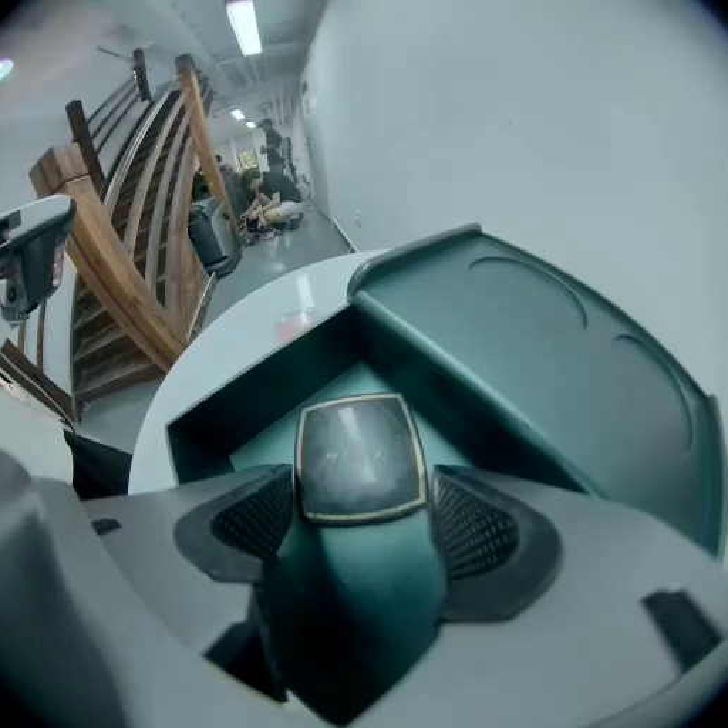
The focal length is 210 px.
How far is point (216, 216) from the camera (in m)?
1.530
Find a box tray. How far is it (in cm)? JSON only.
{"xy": [241, 425], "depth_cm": 11.7}
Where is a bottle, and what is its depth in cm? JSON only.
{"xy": [359, 478], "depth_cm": 9.6}
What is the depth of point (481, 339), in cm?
8.7
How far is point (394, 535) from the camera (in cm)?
9.0
